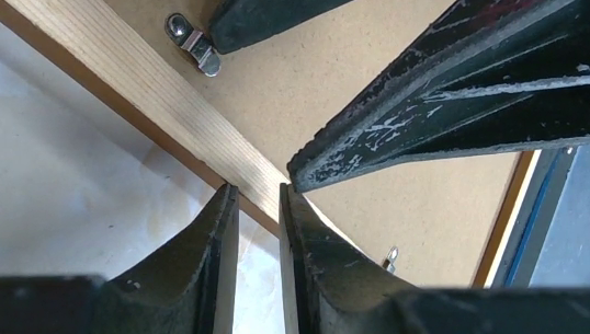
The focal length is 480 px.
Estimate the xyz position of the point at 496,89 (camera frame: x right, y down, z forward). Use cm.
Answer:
(4.2, -1.6, 10.1)

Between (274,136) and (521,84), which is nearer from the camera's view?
(521,84)

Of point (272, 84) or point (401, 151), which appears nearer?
point (401, 151)

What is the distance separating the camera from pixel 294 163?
11.0 cm

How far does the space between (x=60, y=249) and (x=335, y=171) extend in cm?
8.0

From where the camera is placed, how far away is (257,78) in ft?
0.523

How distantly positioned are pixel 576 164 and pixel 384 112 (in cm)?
52.8

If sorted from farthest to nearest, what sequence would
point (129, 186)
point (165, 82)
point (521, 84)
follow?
point (129, 186) → point (165, 82) → point (521, 84)

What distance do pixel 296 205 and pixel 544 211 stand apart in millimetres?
434

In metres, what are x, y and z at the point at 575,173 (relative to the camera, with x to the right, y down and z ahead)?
(0.305, 0.006, 0.542)

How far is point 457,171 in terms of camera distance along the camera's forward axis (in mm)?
297

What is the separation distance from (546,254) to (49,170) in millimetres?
516

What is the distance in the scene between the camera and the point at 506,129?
120 millimetres

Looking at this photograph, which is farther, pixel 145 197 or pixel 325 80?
pixel 325 80

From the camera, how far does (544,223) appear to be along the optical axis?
1.606ft

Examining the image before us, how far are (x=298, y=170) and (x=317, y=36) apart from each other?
0.085m

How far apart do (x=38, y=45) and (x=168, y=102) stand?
0.034m

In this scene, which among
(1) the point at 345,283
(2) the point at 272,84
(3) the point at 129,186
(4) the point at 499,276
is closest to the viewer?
(1) the point at 345,283

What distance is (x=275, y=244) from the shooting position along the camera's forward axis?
0.654 ft

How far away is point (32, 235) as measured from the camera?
0.123 meters

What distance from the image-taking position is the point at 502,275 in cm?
43.1

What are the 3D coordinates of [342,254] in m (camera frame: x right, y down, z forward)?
(0.009, 0.016, 0.092)

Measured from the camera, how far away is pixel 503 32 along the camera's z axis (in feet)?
0.274
